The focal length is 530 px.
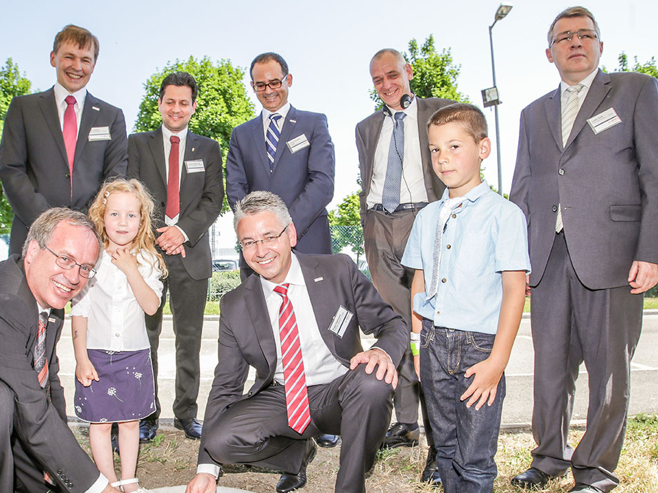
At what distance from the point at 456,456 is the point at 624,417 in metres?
1.05

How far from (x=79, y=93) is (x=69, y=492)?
9.00ft

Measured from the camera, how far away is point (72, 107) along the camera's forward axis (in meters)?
3.61

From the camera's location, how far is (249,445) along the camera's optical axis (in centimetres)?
257

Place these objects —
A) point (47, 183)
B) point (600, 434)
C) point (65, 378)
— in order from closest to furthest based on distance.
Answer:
point (600, 434)
point (47, 183)
point (65, 378)

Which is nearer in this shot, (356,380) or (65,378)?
(356,380)

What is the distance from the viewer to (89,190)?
352 cm

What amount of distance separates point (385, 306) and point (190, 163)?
6.61 ft

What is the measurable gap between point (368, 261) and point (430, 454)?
53.0 inches

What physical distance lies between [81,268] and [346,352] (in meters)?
1.37

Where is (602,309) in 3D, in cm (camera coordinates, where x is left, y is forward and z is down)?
(-144, 292, 33)

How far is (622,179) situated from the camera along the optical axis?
2.92 m

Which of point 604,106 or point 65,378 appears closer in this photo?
point 604,106

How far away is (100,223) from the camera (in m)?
2.97

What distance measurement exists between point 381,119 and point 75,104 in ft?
7.16

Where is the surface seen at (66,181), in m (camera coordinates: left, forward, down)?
(1.78, 3.47, -0.44)

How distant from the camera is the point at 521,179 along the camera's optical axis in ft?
10.6

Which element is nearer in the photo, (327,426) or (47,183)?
(327,426)

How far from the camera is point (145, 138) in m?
4.05

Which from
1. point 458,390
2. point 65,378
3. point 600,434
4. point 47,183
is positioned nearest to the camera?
point 458,390

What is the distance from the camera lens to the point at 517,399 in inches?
213

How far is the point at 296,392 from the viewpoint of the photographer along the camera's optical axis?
2.66m

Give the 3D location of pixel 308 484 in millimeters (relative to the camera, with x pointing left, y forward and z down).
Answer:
(122, 3009, 1351)
